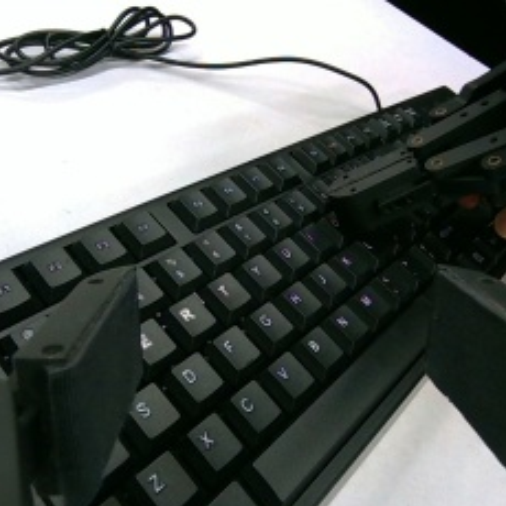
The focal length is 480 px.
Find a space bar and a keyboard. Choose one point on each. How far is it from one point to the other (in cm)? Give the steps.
Space bar: at (287, 467), depth ≈ 15.0 cm
Keyboard: at (287, 302), depth ≈ 19.0 cm
Difference in the image plane ≈ 4.9 cm
Depth difference = 19.0 - 15.0 = 4.0 cm
Total distance = sqrt(difference in the image plane^2 + depth difference^2) = sqrt(4.9^2 + 4.0^2) = 6.3 cm
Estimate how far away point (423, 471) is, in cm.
18.4
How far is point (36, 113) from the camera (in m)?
0.246
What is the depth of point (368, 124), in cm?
30.5
